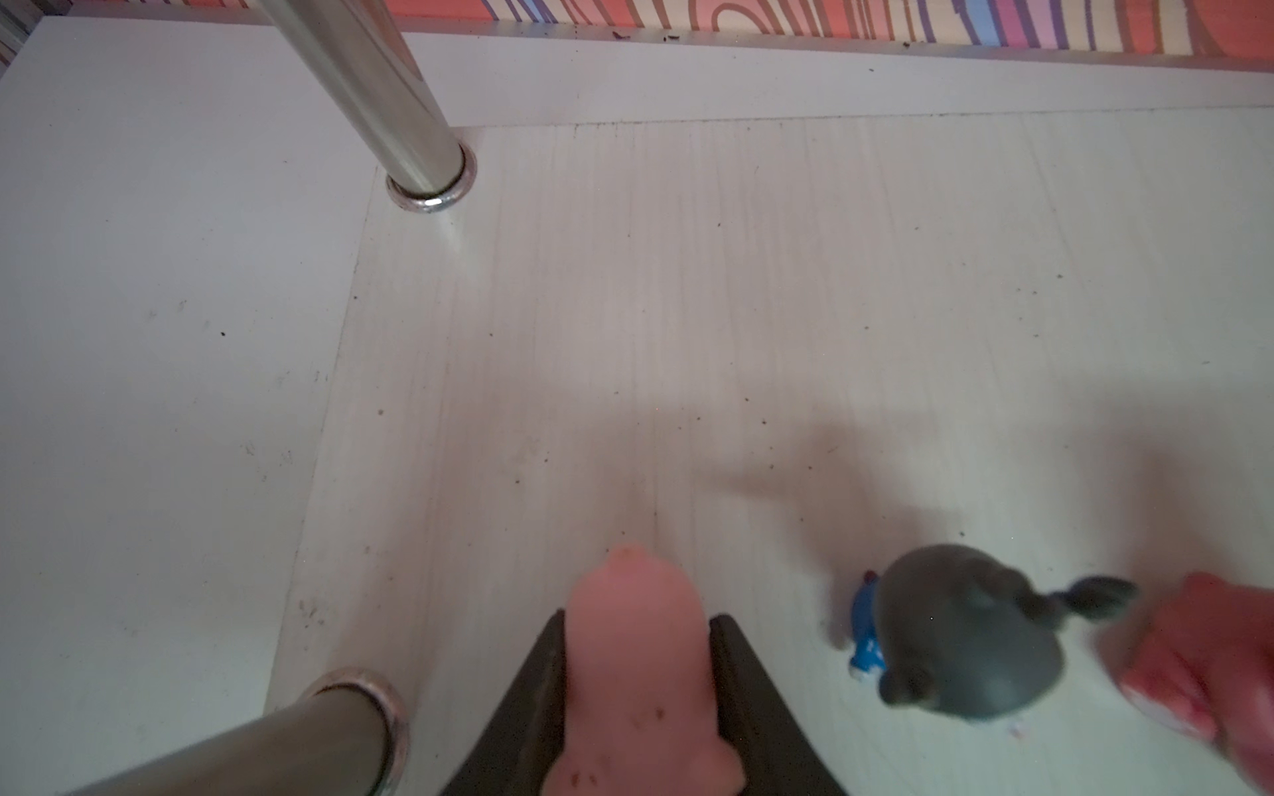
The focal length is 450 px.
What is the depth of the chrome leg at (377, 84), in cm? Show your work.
True span ≈ 2.4 cm
Opposite edges: (341, 111), (413, 59)
Span in the image = √((413 - 341)² + (111 - 59)²) = 89 px
Depth = focal length × true span / span in the image = 450 × 2.4 / 89 = 12.1 cm
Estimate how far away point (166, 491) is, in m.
0.189
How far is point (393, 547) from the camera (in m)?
0.118
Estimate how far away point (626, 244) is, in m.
0.147
